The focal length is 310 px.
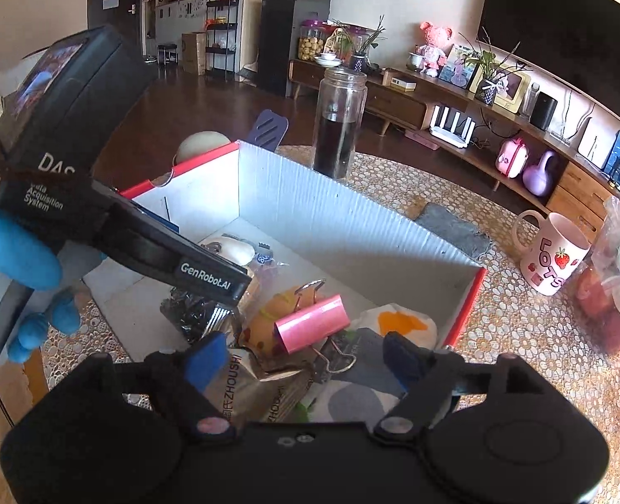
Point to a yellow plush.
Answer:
(267,317)

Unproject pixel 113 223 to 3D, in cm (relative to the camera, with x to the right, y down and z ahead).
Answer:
(-7.3, -1.1, 9.9)

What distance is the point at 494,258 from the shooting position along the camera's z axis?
39.4 cm

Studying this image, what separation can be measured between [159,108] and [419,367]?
2.657 m

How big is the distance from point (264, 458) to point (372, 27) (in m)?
2.443

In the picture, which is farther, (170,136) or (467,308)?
(170,136)

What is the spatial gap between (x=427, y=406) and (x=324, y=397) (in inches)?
4.75

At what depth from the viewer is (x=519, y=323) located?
0.312 metres

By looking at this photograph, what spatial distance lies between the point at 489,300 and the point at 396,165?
317 mm

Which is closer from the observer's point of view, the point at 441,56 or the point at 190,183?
the point at 190,183

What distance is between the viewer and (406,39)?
5.461 ft

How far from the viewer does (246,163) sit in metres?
0.327

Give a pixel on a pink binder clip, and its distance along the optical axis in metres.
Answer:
(313, 323), 0.208 metres

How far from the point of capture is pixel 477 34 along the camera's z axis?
1304 mm

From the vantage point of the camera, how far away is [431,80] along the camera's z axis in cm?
153.0

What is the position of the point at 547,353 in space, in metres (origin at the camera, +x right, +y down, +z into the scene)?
(0.290, 0.119, 0.281)

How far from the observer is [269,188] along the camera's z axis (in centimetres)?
32.6

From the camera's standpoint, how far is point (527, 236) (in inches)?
17.86

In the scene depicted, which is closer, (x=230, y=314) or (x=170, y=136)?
(x=230, y=314)

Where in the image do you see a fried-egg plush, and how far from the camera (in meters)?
[401, 323], 0.208 meters
